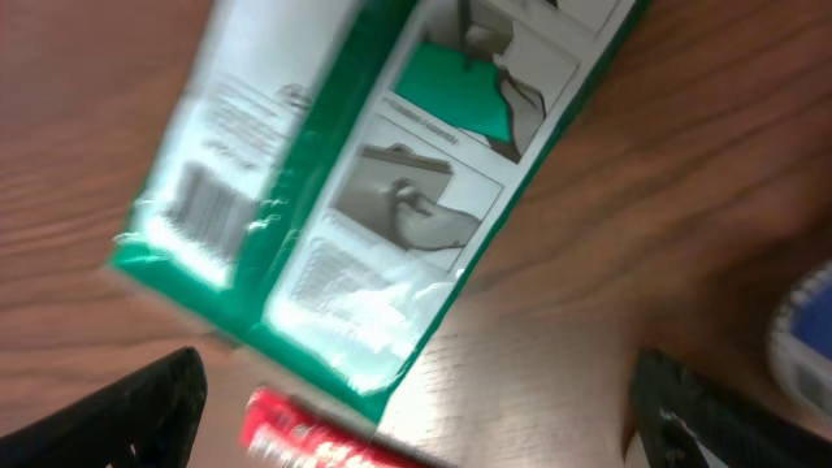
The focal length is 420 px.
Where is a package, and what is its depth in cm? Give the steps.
Location: (319, 219)
Endpoints: (212, 26), (507, 214)
Apparent size = √((507 - 212)² + (214 - 26)²) = 350 px
True size ≈ 13.0 cm
Depth = focal length · true size / apparent size = 420 · 13.0 / 350 = 15.6 cm
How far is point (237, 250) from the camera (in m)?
0.172
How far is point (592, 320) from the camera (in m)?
0.172
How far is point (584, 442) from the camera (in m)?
0.185
